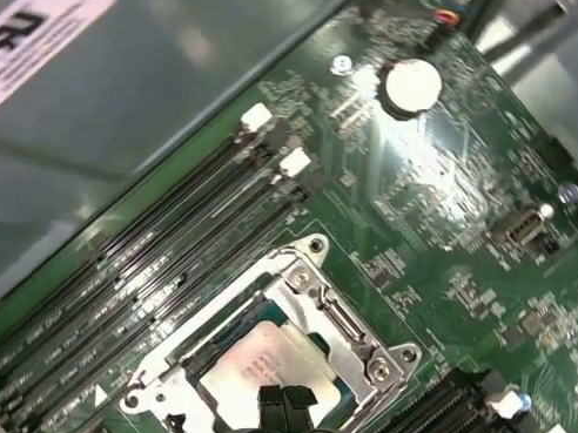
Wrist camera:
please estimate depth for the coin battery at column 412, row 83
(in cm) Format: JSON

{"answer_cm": 17.7}

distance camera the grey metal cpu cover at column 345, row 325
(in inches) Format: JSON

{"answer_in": 6.9}

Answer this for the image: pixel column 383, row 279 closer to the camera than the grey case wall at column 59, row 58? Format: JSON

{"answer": false}

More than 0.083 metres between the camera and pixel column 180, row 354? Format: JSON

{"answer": true}

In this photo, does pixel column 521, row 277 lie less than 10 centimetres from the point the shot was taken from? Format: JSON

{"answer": false}

